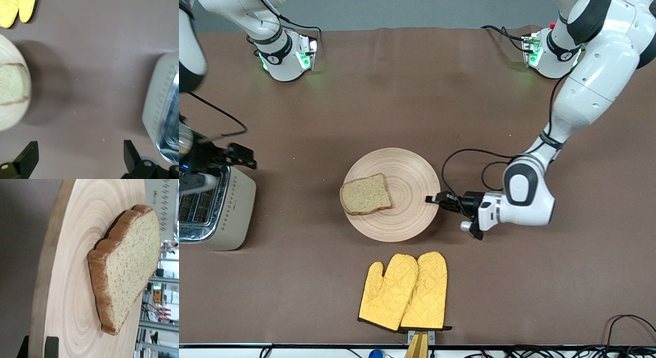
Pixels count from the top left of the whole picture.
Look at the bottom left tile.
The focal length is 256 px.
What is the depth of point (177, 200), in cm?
60.0
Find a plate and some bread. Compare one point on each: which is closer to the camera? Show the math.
Plate: at (73, 301), depth ≈ 22.0 cm
Bread: at (126, 268), depth ≈ 26.0 cm
Depths: 22.0 < 26.0
Closer: plate
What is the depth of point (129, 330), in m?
0.336
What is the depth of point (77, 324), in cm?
23.3
